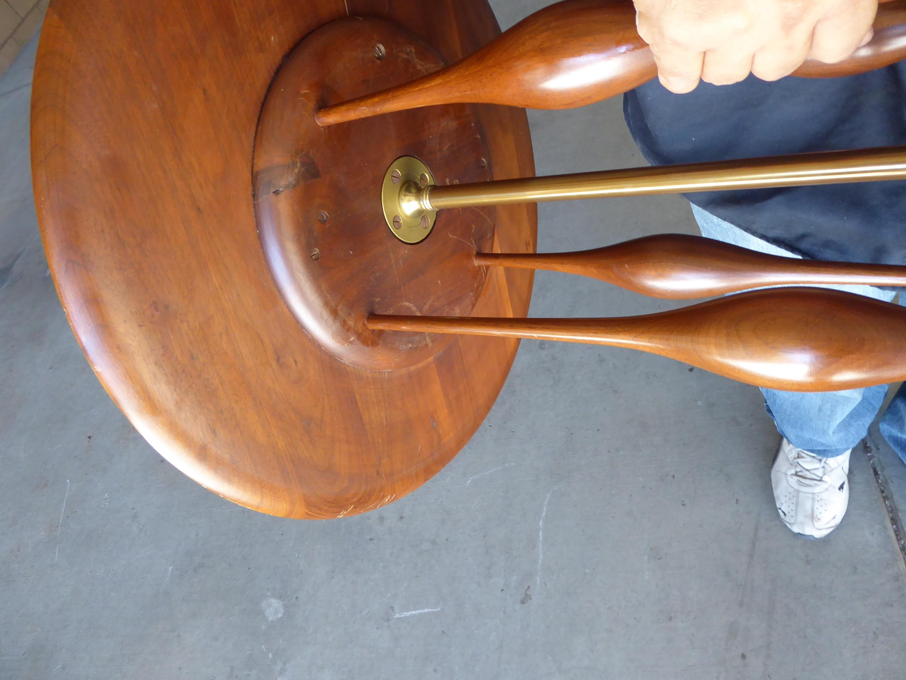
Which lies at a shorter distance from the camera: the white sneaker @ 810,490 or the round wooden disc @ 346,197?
the round wooden disc
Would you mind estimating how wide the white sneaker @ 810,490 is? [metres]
0.106 m
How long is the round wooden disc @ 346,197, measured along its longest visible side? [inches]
10.8 in
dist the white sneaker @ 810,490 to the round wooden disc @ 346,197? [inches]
33.1 in
